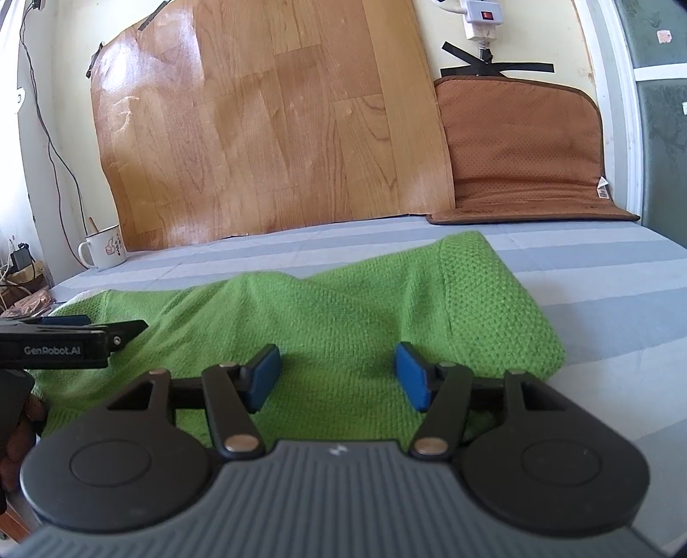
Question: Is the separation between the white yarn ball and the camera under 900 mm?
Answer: white yarn ball not visible

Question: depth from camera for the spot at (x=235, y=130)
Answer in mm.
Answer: 533

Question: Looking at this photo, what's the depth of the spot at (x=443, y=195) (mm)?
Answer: 489

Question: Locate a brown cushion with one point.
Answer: (x=520, y=150)

